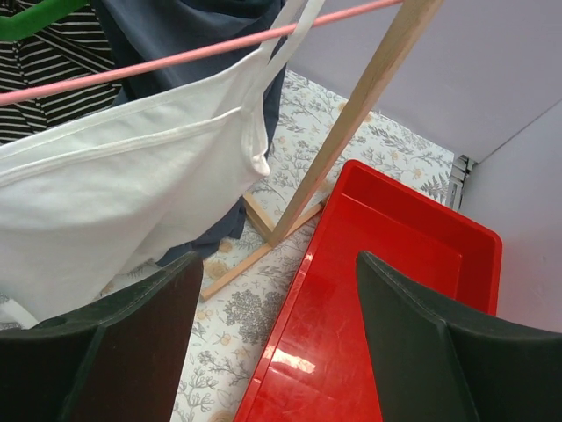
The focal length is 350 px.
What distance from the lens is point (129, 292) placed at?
3.79 inches

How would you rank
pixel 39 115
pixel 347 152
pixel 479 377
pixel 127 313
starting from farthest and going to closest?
pixel 347 152, pixel 39 115, pixel 127 313, pixel 479 377

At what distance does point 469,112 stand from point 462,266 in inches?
12.13

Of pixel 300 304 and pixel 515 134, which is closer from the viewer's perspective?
pixel 300 304

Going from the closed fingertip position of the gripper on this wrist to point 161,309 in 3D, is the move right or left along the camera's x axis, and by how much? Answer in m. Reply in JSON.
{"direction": "left", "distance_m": 0.034}

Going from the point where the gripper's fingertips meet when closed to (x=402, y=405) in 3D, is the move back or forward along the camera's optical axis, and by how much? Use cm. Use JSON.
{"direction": "back", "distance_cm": 5.6}

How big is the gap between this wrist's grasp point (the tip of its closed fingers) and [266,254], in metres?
0.385

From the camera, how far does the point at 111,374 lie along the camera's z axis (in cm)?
7.1

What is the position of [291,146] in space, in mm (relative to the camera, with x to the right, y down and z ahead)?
(20, -128, 647)

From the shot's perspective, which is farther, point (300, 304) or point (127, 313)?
point (300, 304)

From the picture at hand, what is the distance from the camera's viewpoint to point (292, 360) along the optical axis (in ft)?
1.560

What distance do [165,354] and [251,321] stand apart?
1.320 ft

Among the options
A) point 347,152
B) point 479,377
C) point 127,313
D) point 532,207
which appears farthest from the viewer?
point 347,152

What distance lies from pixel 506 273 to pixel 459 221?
0.342 feet

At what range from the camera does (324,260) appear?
55.4 cm

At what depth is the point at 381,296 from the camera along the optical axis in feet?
0.370

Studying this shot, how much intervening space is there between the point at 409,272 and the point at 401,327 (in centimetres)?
52.8

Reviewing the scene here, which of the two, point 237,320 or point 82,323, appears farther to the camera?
point 237,320

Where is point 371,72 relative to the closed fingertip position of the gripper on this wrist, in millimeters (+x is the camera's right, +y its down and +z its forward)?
(62, -114, 79)

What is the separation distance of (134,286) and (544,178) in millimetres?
650

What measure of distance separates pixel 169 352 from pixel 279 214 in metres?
0.472

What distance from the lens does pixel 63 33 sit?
37.9cm

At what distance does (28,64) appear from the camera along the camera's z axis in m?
0.418

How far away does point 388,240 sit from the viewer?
0.600 meters

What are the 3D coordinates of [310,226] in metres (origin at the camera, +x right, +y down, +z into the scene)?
(0.049, 0.019, 0.579)

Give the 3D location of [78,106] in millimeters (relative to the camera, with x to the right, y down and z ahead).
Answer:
(-267, -142, 450)

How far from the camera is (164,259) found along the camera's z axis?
1.513ft
